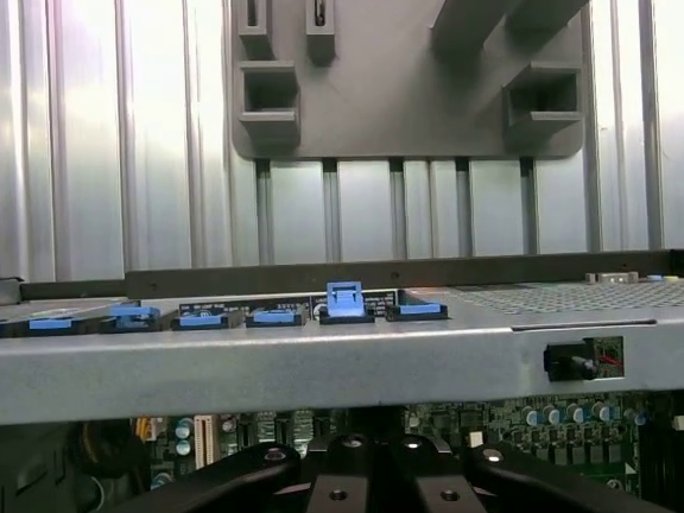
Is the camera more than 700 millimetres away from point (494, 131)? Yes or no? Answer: No.
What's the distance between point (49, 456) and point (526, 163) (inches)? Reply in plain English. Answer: The real-world distance between point (49, 456) and point (526, 163) is approximately 11.1 inches.
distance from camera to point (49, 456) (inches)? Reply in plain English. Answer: From where the picture was taken, point (49, 456) is about 7.2 inches away.
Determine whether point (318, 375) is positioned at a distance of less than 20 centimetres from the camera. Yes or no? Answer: Yes.
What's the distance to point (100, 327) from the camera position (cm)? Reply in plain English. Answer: From the lens, point (100, 327) is about 12.8 centimetres away.
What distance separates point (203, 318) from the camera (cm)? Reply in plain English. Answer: The estimated depth of point (203, 318) from the camera is 13.0 centimetres.
